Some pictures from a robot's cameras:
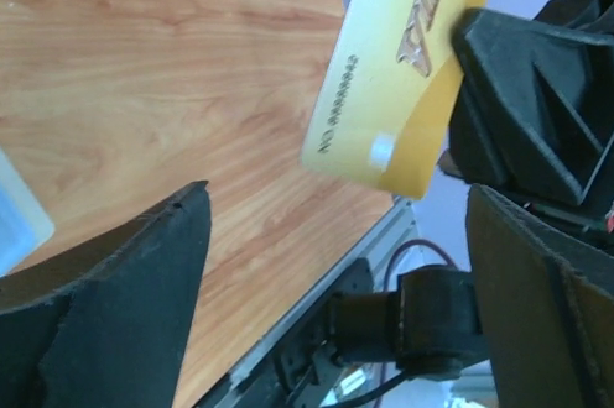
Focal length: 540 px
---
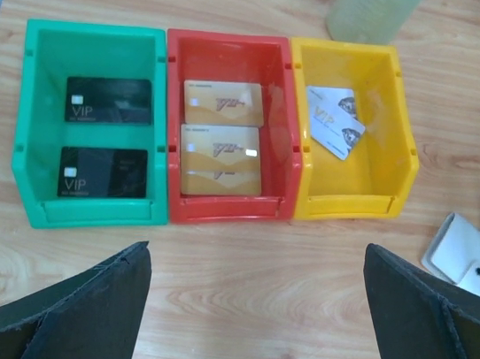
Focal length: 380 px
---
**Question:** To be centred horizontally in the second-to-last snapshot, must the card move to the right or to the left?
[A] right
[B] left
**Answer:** B

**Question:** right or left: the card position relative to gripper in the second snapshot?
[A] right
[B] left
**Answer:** B

